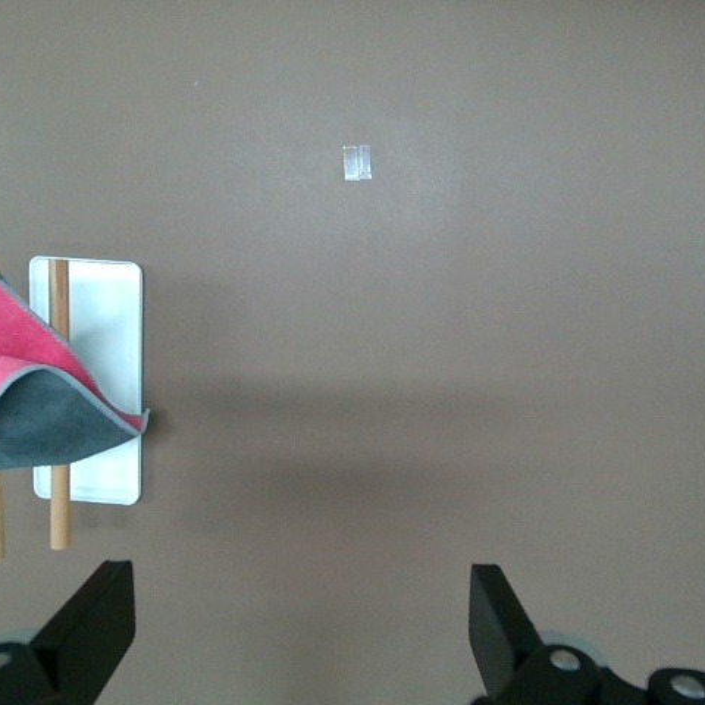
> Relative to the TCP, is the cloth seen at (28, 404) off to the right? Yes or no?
no
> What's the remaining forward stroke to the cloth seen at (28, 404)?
~26.9 cm
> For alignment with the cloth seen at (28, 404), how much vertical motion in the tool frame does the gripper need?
0.4 cm up
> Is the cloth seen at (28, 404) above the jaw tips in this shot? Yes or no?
yes
